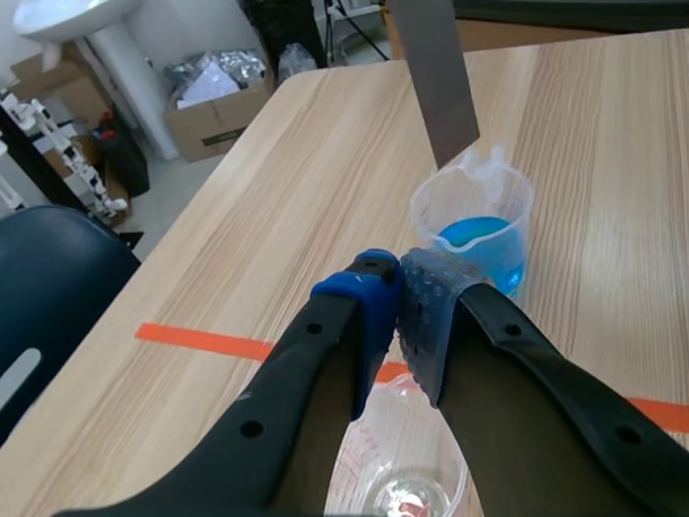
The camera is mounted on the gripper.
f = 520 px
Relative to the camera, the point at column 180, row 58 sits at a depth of 2.460 m.
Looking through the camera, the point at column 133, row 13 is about 2.279 m away.
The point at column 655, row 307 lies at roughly 0.385 m from the camera.
